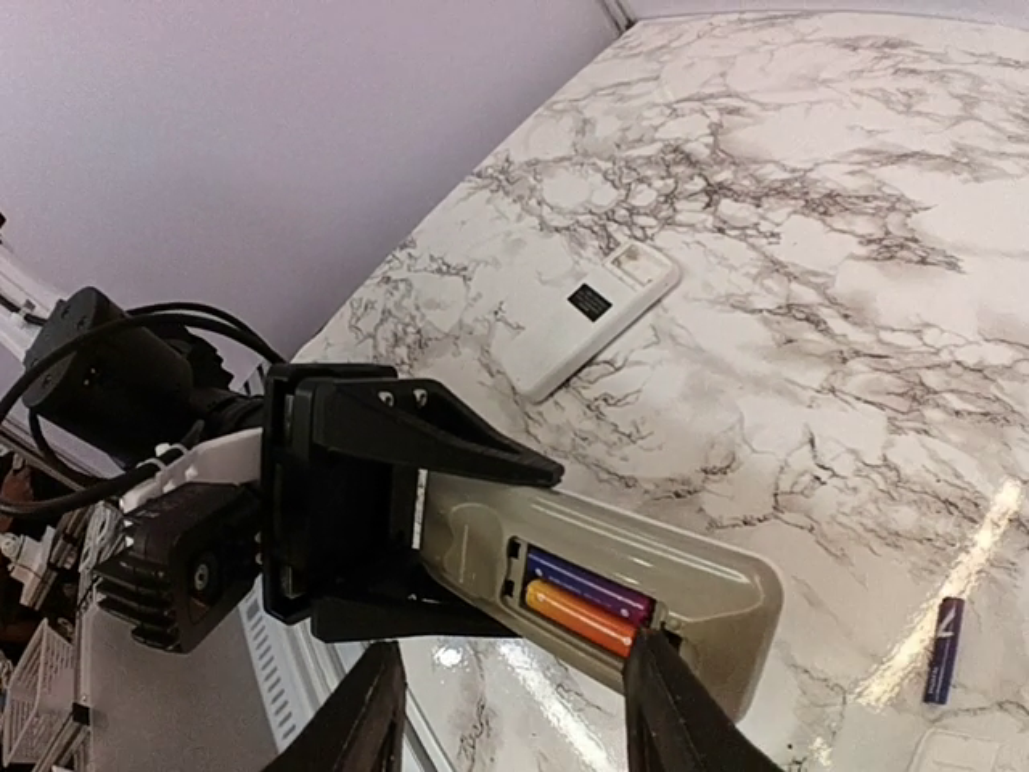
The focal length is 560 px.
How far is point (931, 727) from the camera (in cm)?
13.9
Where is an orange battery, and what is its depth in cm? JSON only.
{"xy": [576, 615], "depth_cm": 14.1}
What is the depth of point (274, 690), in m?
0.35
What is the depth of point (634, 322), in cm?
35.3
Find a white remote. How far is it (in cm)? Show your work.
Pixel: (569, 333)
Edges: (511, 381), (659, 252)
Apparent size = sqrt((659 - 511)^2 + (381 - 252)^2) = 196 px
Physical size: about 13.2 cm
Distance = focal length * physical size / apparent size = 560 * 13.2 / 196 = 37.7 cm
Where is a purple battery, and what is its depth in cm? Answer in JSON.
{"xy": [608, 595], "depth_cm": 13.4}
